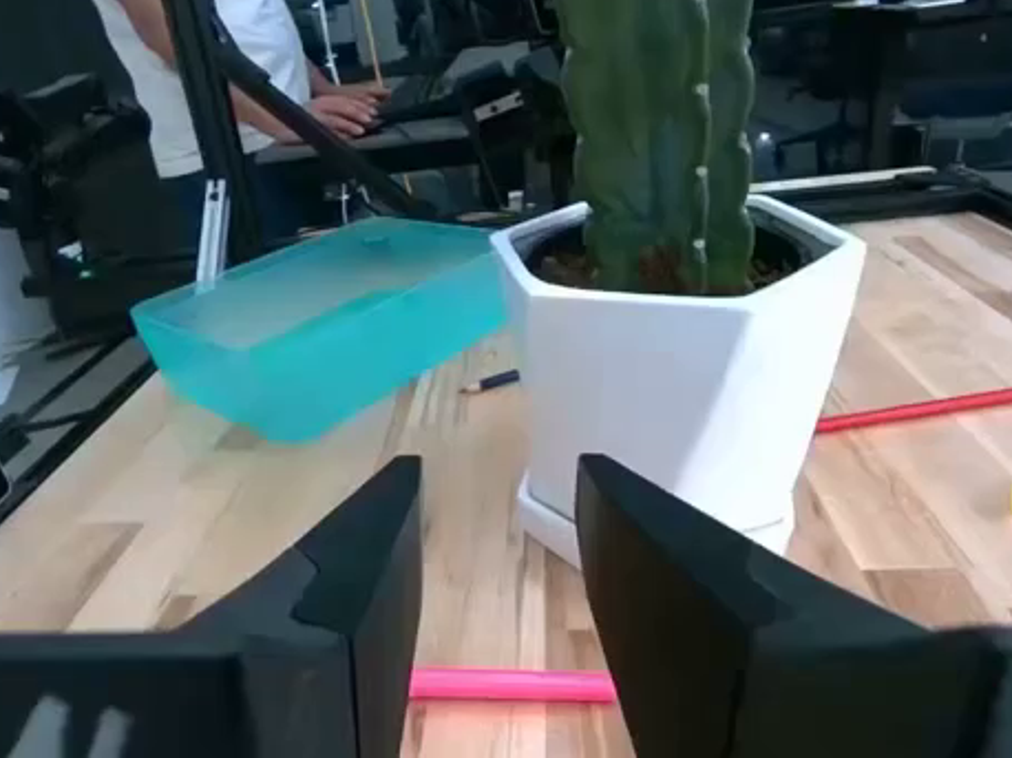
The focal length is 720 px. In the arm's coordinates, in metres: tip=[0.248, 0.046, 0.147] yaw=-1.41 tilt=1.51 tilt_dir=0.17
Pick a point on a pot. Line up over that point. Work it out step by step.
Pot: pixel (694, 383)
Spot straight below the gripper: below the picture
Gap right in the picture ~ 0.070 m
Gap up in the picture ~ 0.128 m
Picture right, in the arm's axes = (cos(yaw), sin(yaw)) = (cos(-1.41), sin(-1.41)) = (0.160, -0.987)
Picture up, in the arm's axes = (-sin(yaw), cos(yaw)) = (0.987, 0.160)
Move = gap right * picture right + gap up * picture up = 0.070 * (0.160, -0.987) + 0.128 * (0.987, 0.160) = (0.138, -0.049) m
Goal = tip + move = (0.248, 0.046) + (0.138, -0.049) = (0.386, -0.003) m
Length of the move = sqrt(0.138**2 + (-0.049)**2) = 0.146 m
Lined up already (within 0.02 m)? 0.146 >= 0.02, so no
